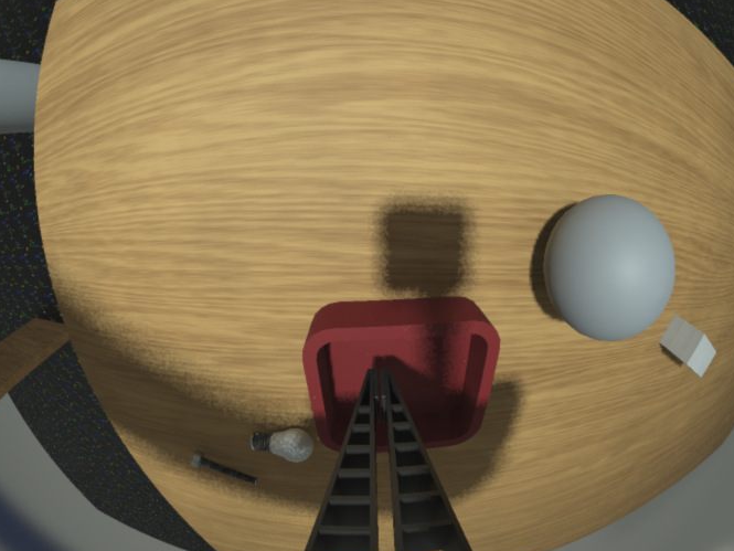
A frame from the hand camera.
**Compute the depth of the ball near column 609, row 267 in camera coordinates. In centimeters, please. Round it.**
Approximately 8 centimetres.

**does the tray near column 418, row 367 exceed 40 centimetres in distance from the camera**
No.

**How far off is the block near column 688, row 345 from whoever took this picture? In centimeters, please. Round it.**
Approximately 13 centimetres.

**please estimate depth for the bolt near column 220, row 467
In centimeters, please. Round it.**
Approximately 19 centimetres.

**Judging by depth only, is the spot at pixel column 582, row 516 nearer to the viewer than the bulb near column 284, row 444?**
No.

